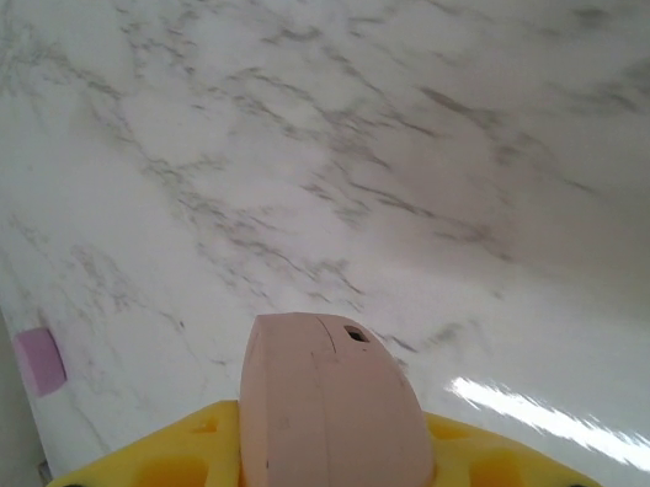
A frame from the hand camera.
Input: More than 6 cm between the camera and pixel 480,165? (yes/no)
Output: Yes.
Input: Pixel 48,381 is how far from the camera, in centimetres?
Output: The camera is separated from pixel 48,381 by 41.0 cm.
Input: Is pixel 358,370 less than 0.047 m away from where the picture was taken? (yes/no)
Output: No.
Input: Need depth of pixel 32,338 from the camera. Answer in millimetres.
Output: The z-distance from the camera to pixel 32,338 is 408 mm.
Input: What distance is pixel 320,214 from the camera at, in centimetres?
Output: From where the picture was taken, pixel 320,214 is about 15.1 cm away.
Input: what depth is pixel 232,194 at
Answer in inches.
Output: Pixel 232,194 has a depth from the camera of 7.1 in.
